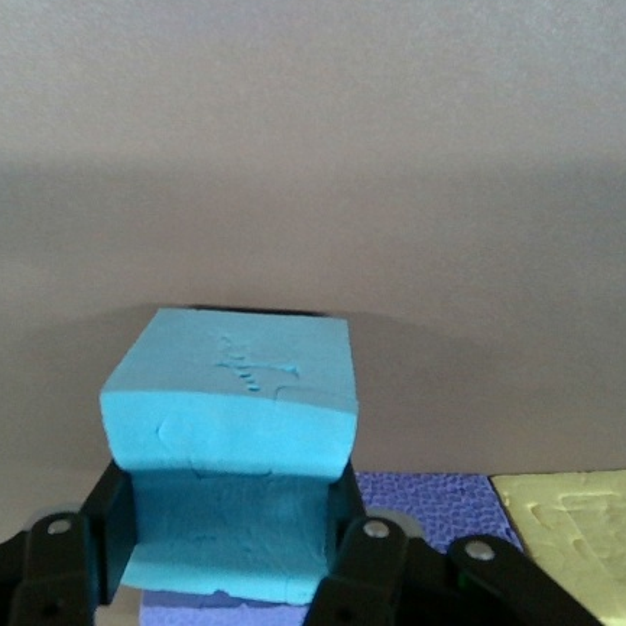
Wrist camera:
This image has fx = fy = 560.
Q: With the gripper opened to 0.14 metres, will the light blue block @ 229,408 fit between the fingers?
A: yes
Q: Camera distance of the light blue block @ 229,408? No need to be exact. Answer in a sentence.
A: The light blue block @ 229,408 is at a depth of 13 centimetres.
